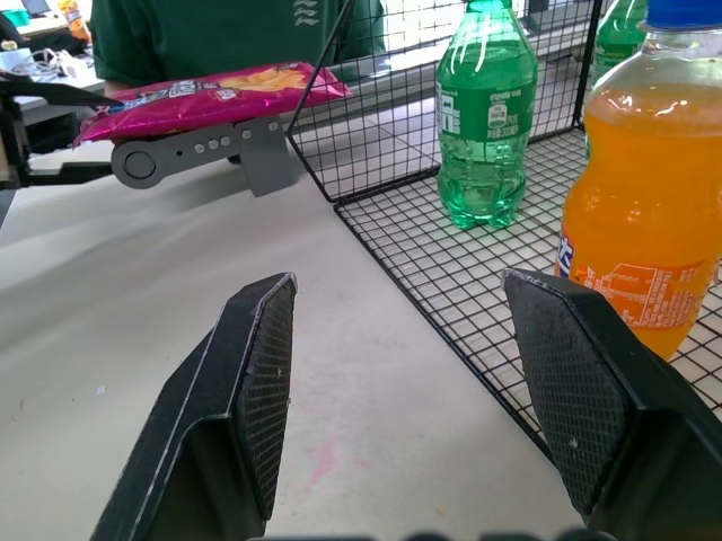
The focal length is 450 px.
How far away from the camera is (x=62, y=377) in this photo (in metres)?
0.28

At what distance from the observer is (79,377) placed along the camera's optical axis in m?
0.28

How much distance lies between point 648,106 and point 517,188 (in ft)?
0.55

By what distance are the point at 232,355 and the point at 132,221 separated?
434 mm

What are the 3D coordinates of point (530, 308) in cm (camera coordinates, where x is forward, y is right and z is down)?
(8.9, 3.5, 0.8)

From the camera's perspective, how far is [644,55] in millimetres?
154

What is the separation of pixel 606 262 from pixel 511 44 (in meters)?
0.16

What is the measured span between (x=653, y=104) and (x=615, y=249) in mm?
55

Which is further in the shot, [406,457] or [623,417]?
[406,457]

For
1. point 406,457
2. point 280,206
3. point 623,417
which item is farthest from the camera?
point 280,206

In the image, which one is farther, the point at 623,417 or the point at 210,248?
the point at 210,248

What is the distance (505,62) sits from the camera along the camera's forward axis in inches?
10.53

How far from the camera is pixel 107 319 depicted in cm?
32.6

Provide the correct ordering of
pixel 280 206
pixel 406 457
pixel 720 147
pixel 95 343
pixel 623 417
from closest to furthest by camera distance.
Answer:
pixel 623 417
pixel 720 147
pixel 406 457
pixel 95 343
pixel 280 206

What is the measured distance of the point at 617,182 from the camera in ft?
0.55

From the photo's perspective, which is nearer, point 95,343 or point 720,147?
point 720,147

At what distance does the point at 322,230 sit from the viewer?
37.9cm

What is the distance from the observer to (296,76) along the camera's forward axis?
1.401 ft

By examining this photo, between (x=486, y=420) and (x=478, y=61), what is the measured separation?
0.21m

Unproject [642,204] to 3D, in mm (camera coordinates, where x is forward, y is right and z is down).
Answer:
(164, 107, -24)

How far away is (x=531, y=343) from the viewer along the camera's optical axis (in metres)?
0.09

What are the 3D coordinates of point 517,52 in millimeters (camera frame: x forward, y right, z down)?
(268, 99, -132)

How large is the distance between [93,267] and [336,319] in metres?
0.24
